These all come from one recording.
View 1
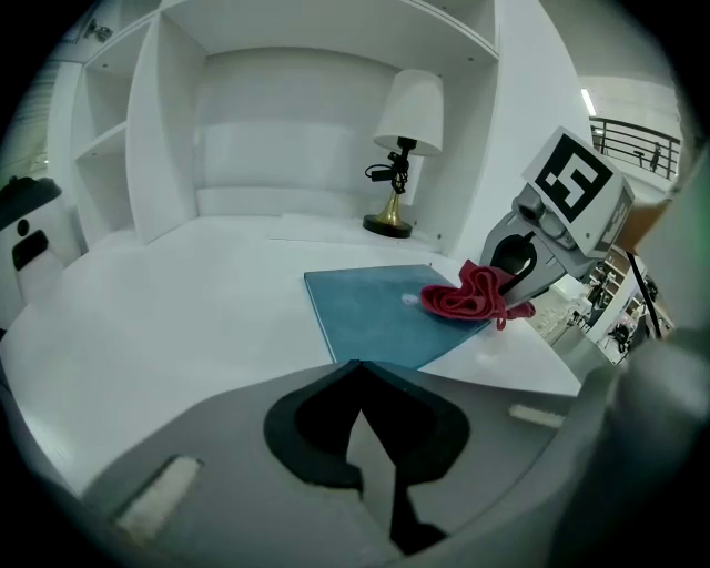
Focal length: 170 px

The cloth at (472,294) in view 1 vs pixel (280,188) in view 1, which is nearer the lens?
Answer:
cloth at (472,294) in view 1
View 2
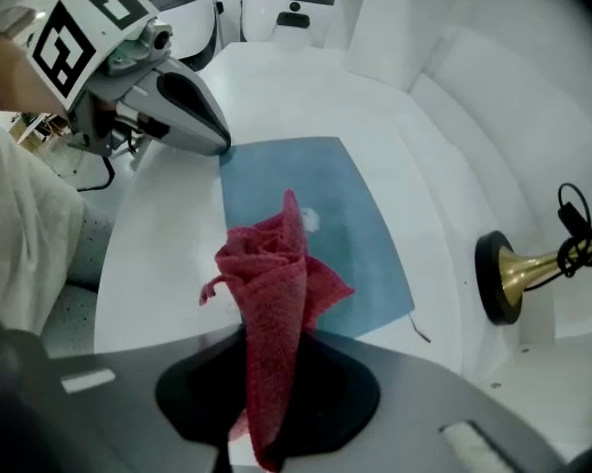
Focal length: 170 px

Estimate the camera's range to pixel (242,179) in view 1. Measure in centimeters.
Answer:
37.9
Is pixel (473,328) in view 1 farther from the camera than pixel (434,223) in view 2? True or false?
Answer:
false
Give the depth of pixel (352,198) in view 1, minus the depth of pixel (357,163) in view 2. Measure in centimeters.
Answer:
26.0
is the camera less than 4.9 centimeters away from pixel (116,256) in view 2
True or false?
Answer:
false
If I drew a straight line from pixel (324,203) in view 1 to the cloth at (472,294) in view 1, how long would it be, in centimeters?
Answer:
43.9
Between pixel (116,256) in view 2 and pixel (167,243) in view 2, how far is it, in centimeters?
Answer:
5.9
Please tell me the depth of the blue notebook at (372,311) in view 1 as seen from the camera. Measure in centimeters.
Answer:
16.4
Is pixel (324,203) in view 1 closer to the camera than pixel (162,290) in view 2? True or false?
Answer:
false
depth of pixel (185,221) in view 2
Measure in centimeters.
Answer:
13.6
